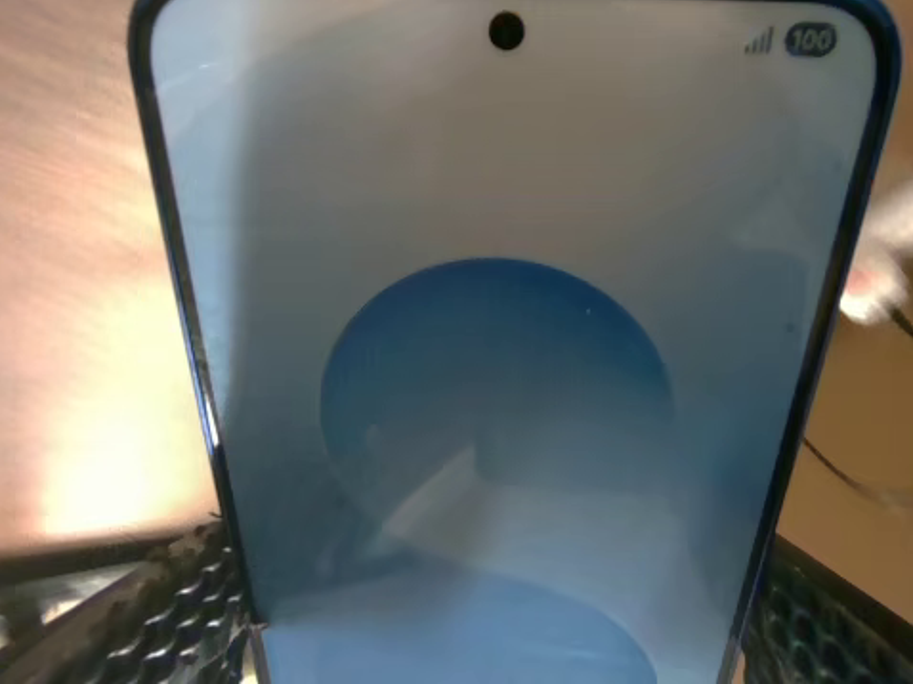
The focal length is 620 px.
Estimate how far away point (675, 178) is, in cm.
6.7
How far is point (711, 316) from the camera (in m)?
0.073
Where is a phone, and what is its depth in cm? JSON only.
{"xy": [510, 195], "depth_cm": 6.9}
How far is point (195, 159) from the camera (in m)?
0.068
